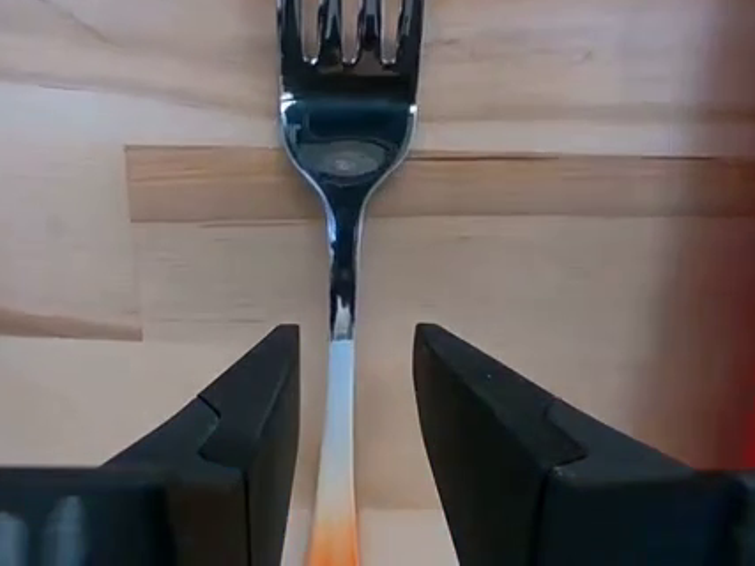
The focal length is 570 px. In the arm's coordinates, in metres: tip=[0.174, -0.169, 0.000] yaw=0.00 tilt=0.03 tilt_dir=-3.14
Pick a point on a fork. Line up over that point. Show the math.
Fork: at (349, 96)
Where the gripper would land: (361, 320)
Error right in the picture ≈ -0.003 m
Error up in the picture ≈ 0.047 m
Picture right, in the arm's axes = (cos(yaw), sin(yaw)) = (cos(0.00), sin(0.00)) = (1.000, 0.000)
Picture up, in the arm's axes = (-sin(yaw), cos(yaw)) = (0.000, 1.000)
Move = error right × picture right + error up × picture up = -0.003 × (1.000, 0.000) + 0.047 × (0.000, 1.000) = (-0.003, 0.047) m
Target = tip + move = (0.174, -0.169) + (-0.003, 0.047) = (0.171, -0.122) m
Length of the move = √((-0.003)² + 0.047²) = 0.047 m
Lined up before the move (within 0.02 m)? 0.047 ≥ 0.02, so no
